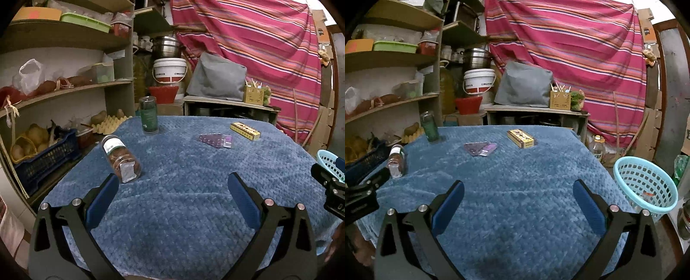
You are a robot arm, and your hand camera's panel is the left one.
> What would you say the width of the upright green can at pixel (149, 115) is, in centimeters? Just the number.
5.7
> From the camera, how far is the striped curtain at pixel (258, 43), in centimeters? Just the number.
88.4
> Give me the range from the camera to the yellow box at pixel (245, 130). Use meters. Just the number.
0.435
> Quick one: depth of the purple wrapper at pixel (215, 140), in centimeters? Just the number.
39.8
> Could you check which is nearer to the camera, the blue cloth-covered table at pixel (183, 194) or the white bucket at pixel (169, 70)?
blue cloth-covered table
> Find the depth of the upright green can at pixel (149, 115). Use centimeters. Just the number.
42.8
